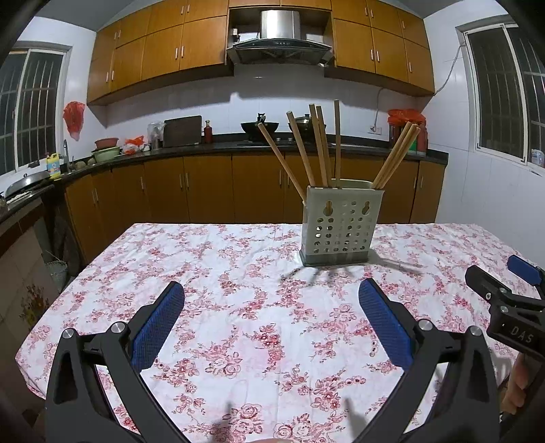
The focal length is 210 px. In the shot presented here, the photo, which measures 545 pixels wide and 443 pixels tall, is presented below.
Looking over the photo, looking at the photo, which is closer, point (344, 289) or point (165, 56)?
point (344, 289)

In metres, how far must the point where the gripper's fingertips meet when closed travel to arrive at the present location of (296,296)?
0.19

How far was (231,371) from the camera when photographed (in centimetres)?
18.0

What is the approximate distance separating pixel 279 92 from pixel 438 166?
66.56 inches

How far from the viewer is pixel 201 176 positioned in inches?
59.30

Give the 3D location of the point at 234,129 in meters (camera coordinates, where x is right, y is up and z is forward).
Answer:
(-0.366, 0.900, 1.902)

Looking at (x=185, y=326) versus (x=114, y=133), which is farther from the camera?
(x=114, y=133)

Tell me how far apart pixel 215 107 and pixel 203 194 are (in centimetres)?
94.6

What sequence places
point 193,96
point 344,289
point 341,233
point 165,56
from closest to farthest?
point 344,289
point 341,233
point 165,56
point 193,96

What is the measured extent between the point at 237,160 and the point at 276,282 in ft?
4.22

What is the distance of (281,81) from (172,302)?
215.6 centimetres

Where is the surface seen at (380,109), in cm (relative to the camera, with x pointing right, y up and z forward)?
(115.9, 119.7, 180.0)

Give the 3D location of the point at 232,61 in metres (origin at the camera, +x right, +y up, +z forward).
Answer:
(-0.368, 1.503, 1.537)

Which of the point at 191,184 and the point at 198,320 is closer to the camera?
the point at 198,320

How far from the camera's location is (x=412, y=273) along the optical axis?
12.92 inches

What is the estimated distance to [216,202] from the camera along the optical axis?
1592mm

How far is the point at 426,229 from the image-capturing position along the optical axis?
51.5 cm

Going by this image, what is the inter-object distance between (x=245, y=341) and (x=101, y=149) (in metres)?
2.43

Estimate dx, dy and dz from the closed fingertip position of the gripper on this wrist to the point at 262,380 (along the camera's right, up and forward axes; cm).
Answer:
(-0.9, -13.1, 4.2)

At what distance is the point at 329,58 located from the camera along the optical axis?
1.41 metres

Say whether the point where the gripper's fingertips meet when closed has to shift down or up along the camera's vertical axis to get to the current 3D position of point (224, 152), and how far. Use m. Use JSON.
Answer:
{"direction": "up", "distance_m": 0.534}

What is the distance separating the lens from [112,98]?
1.51 m

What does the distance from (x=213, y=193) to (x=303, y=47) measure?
55.57 inches

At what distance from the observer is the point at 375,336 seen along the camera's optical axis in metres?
0.22

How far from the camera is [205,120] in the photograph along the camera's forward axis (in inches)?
73.20

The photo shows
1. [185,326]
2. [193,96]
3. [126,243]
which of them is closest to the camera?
[185,326]

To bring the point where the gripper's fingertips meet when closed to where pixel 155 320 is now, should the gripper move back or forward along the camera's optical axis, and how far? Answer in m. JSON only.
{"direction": "back", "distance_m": 0.055}
